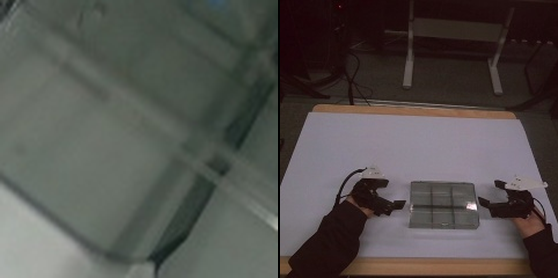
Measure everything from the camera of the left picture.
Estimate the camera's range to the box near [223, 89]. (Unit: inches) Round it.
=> 9 in.
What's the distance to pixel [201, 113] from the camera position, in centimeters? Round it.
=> Looks like 21 cm.
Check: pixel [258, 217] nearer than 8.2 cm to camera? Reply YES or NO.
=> NO
